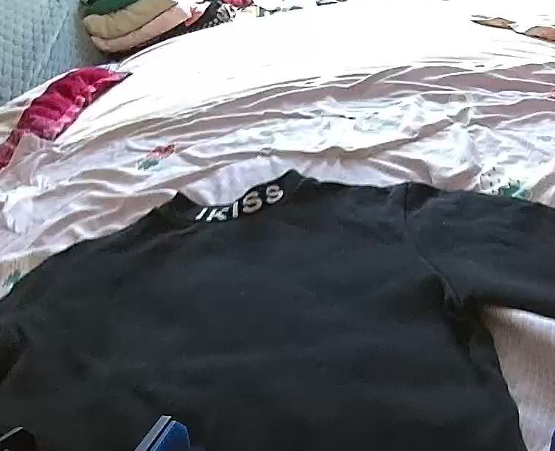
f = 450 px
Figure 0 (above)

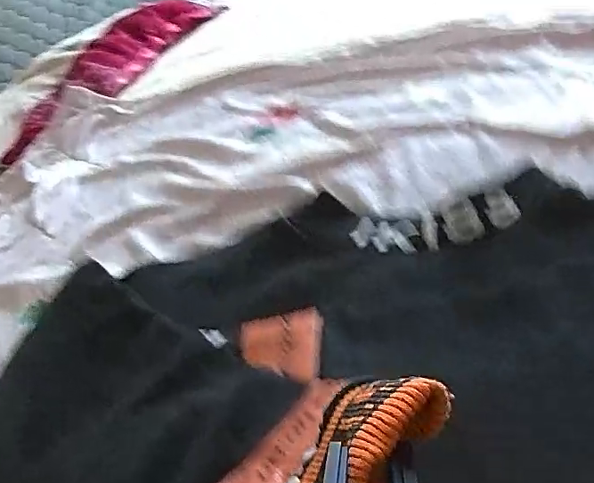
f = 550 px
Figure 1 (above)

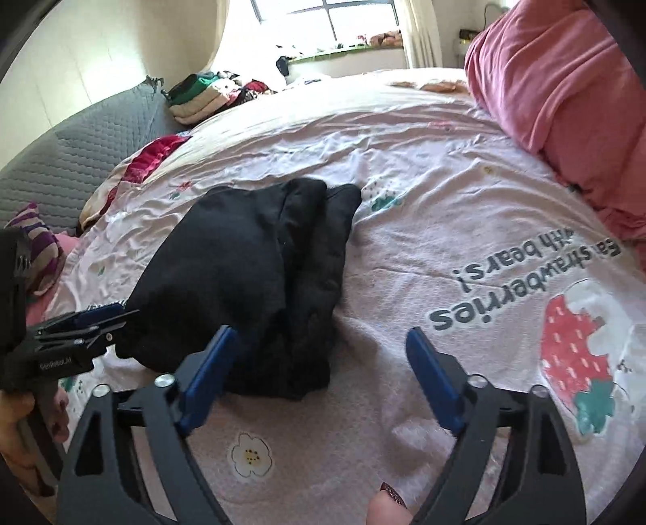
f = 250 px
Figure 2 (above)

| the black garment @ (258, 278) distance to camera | 15.6 cm. |
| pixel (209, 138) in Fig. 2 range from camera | 87.5 cm. |
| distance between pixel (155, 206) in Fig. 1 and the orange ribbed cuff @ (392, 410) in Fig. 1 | 37.3 cm. |
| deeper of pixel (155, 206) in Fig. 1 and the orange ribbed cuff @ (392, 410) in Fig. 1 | Pixel (155, 206) in Fig. 1. |
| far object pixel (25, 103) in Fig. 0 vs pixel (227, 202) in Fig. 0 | Pixel (25, 103) in Fig. 0. |
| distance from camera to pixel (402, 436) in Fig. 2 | 9.5 cm. |
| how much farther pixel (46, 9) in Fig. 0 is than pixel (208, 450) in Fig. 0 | 129.1 cm. |
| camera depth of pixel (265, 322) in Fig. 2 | 13.2 cm. |
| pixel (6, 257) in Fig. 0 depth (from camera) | 54.2 cm. |
